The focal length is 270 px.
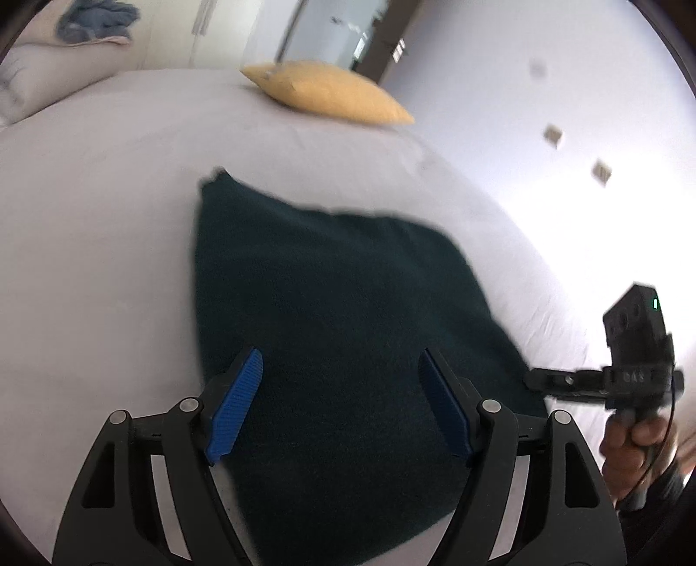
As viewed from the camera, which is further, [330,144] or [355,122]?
[355,122]

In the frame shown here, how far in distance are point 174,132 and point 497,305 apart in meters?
0.534

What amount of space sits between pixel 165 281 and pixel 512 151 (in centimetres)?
195.0

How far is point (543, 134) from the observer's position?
3.744 ft

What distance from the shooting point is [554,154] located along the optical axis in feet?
3.675

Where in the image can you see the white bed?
(87, 240)

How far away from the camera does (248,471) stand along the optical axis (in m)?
0.115

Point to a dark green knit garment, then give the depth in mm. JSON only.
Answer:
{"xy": [348, 327], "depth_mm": 172}

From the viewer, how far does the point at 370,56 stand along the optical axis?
6.773 feet

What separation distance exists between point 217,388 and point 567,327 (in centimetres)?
53.3

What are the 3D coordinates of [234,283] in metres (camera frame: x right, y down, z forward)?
(-0.068, 0.001, 0.166)

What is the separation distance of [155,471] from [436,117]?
237.4 cm

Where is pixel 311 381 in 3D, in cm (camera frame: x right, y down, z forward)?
(-1.6, 5.8, 14.7)

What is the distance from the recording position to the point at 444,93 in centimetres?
168.0

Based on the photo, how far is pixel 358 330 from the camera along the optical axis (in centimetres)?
17.4

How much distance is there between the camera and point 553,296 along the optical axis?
0.401m

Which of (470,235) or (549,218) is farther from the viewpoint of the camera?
(549,218)

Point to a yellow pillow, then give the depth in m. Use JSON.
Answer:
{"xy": [331, 94], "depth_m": 0.508}

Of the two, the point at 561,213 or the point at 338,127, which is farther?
the point at 561,213

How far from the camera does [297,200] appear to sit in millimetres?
288
